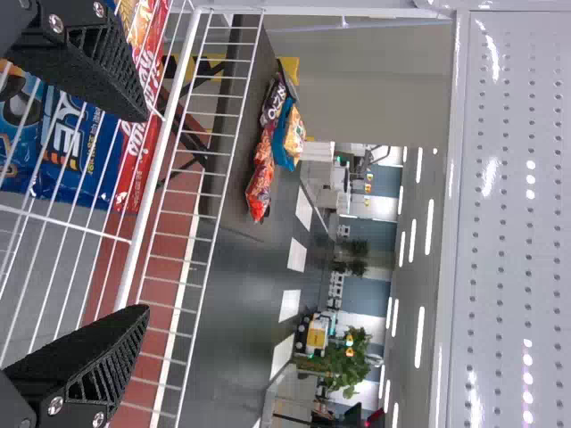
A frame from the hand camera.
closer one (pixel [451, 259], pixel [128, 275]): pixel [451, 259]
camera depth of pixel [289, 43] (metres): 1.61
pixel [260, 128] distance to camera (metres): 1.38
